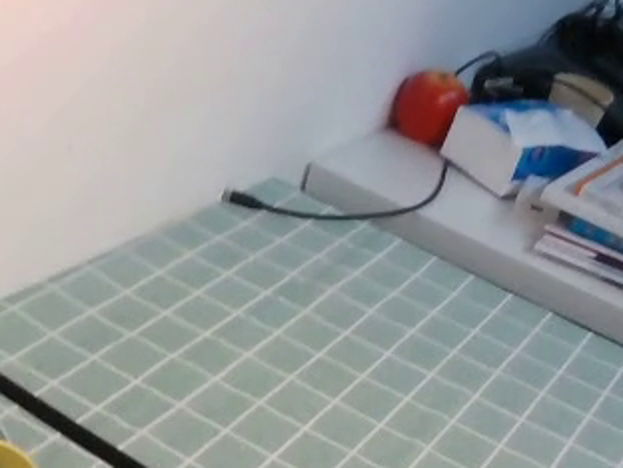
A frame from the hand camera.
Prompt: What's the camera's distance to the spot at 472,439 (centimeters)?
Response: 87.4 centimeters

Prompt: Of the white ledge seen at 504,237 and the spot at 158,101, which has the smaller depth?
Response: The spot at 158,101

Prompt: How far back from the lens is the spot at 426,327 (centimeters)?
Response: 101.4 centimeters

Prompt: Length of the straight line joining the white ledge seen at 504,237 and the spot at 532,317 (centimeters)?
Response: 10.4 centimeters

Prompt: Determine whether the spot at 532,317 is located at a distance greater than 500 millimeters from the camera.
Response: Yep

